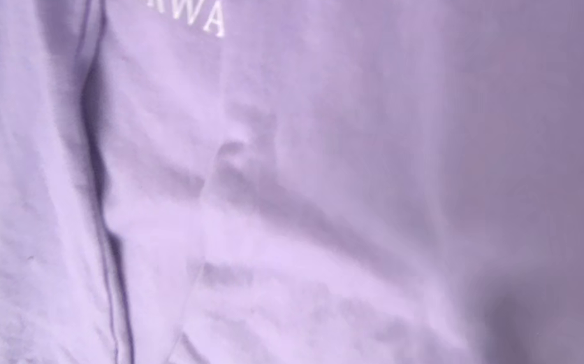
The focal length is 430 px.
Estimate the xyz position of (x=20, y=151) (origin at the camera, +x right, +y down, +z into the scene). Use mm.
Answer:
(-103, -12, 169)

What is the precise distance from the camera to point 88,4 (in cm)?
12.8

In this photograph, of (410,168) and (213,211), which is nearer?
(410,168)

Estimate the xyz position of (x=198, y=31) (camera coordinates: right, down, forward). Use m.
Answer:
(-0.024, -0.037, 0.112)

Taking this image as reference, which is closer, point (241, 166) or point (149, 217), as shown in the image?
point (241, 166)

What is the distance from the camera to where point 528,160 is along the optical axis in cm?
8.5

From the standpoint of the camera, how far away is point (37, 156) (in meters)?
0.167

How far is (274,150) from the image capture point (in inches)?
4.43

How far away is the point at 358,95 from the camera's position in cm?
9.6

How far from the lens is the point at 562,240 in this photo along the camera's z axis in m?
0.086

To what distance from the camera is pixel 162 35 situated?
11.9cm

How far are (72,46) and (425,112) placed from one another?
0.359 ft

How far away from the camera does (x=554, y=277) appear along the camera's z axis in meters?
0.089

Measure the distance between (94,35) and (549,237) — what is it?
13.3 cm

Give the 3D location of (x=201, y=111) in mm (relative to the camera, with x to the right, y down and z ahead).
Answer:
(-25, -19, 121)

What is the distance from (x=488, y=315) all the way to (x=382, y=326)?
0.028 metres

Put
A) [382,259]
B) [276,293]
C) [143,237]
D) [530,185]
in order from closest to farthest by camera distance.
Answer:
[530,185] → [382,259] → [276,293] → [143,237]

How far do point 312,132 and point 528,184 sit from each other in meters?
0.049

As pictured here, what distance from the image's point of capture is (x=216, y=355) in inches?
6.21

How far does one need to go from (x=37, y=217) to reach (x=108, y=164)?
0.192 feet

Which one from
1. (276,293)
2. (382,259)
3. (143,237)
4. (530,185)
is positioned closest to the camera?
(530,185)

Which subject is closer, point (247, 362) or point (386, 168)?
point (386, 168)
